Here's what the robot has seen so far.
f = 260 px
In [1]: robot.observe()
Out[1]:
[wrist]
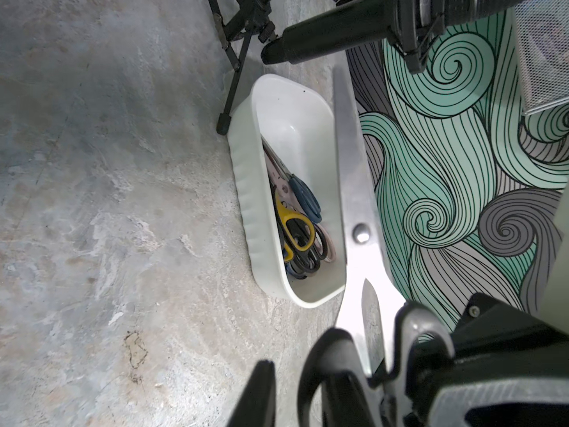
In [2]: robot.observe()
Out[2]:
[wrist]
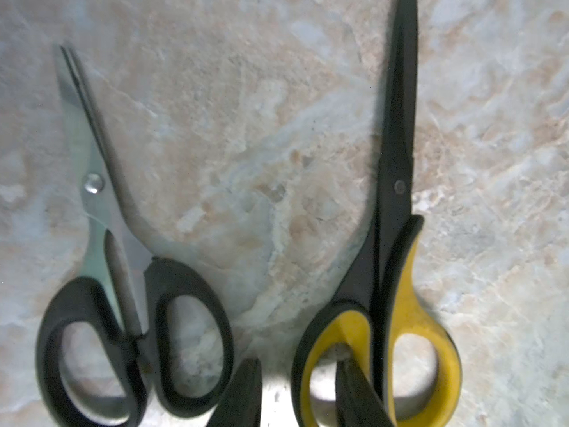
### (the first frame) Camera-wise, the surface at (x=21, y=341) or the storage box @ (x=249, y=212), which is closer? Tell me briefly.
The surface at (x=21, y=341), by the look of it.

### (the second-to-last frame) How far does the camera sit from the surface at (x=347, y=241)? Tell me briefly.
Roughly 9.2 centimeters from the viewpoint.

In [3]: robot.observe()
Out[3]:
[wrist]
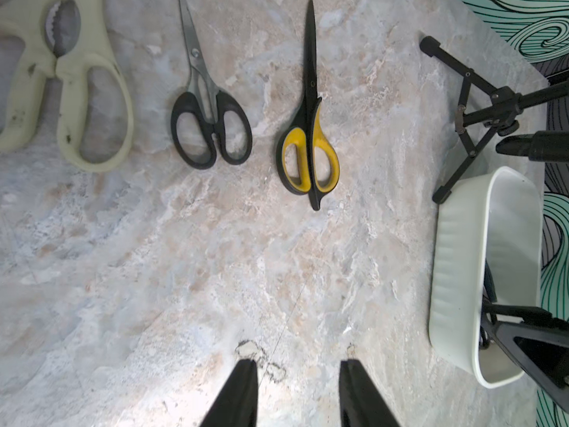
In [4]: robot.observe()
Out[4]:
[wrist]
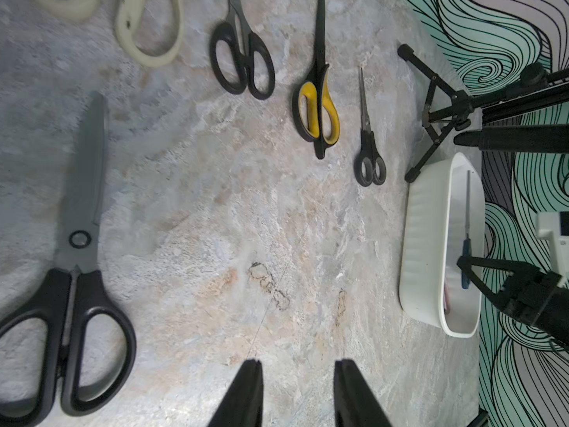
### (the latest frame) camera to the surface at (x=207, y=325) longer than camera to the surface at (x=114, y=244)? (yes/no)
Yes

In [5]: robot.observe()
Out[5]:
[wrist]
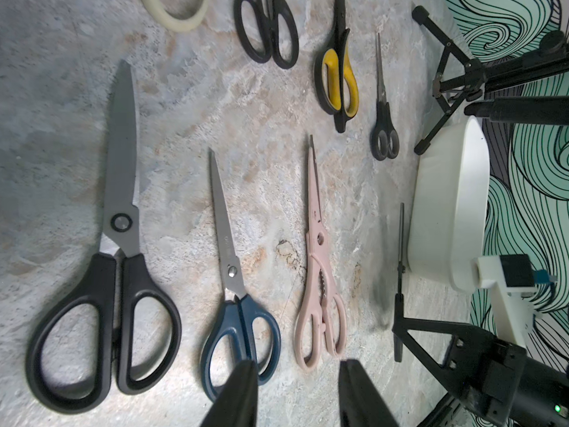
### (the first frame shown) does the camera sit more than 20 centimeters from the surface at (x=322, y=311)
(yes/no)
Yes

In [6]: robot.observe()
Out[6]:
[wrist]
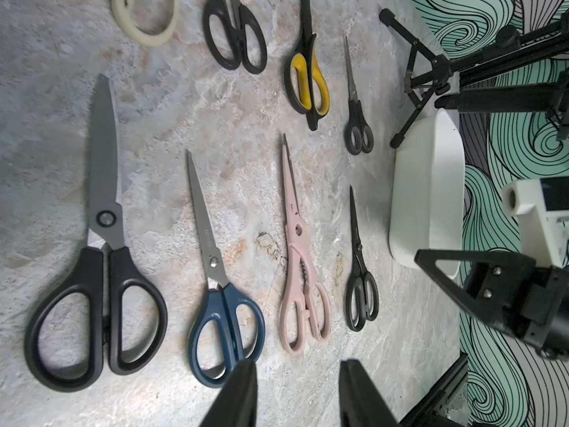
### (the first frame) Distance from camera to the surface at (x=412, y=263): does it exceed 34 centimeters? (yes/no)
Yes

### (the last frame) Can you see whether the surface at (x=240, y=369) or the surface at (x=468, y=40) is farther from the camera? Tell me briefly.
The surface at (x=468, y=40) is further.

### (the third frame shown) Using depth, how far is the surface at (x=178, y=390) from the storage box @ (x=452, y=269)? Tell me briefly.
~30.8 centimeters

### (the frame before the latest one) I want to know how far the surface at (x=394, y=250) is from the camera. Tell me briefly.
Approximately 36.3 centimeters.

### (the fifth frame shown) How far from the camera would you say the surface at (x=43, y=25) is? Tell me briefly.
Somewhere near 13.3 centimeters.

